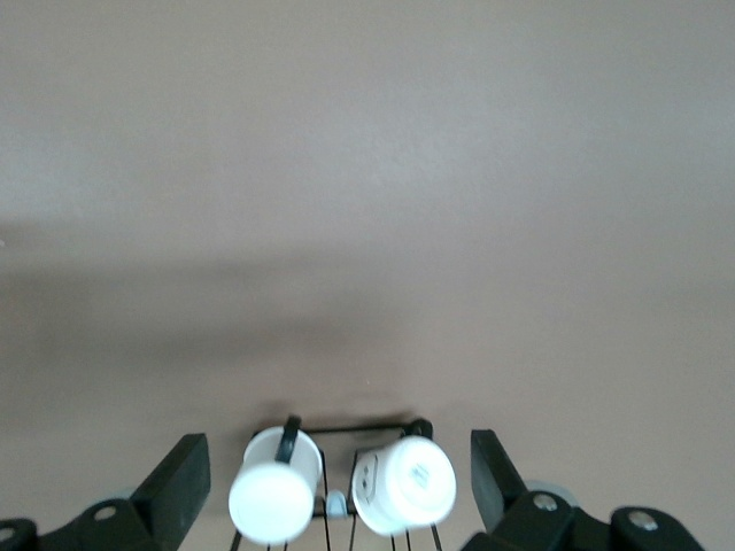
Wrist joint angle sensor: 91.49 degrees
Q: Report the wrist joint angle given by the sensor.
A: 91.49 degrees
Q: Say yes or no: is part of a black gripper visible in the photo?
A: Yes, black gripper parts are visible at the bottom left and bottom right.
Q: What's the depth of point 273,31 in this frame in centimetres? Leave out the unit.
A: 50.9
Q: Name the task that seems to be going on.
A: Handling mugs on a rack
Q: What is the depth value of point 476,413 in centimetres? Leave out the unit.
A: 61.0
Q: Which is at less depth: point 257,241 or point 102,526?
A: point 102,526
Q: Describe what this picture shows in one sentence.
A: Two white mugs with dark handles sit on a black wire rack between two black gripper fingers, against a plain greyish-beige surface.
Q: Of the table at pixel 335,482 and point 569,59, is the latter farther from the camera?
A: nope
